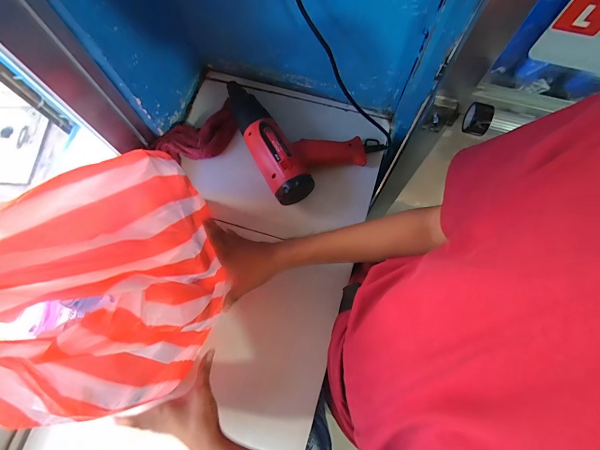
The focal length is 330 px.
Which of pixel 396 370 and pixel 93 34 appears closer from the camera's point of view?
pixel 396 370

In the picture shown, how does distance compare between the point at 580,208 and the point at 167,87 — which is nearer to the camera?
the point at 580,208

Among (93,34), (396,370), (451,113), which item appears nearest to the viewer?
(396,370)

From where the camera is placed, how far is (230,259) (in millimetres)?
497

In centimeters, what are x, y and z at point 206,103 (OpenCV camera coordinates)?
(-18.8, -24.4, 65.6)

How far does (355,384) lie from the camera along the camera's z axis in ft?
1.23

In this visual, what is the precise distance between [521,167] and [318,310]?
15.14 inches

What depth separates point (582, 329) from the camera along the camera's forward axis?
16.8 cm

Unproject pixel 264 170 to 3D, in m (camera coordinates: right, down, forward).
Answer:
(-0.064, -0.097, 0.582)

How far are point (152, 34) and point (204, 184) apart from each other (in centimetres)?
25.5

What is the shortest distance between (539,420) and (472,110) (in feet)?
1.35

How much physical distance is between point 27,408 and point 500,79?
67.9 cm

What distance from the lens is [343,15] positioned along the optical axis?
49.3cm

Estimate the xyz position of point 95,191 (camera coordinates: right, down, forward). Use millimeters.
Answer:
(-213, -35, 341)

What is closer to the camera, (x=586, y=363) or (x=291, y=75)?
(x=586, y=363)

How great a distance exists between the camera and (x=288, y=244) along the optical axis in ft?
1.58

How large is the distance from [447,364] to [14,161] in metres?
2.16

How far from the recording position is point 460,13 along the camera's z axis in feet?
1.28

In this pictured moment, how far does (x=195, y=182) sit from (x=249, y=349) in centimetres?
31.8

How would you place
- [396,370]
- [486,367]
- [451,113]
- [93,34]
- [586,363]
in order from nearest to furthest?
[586,363] → [486,367] → [396,370] → [93,34] → [451,113]

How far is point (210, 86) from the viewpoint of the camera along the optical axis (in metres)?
0.67

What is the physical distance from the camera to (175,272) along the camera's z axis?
1.255 feet

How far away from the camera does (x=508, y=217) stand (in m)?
0.24
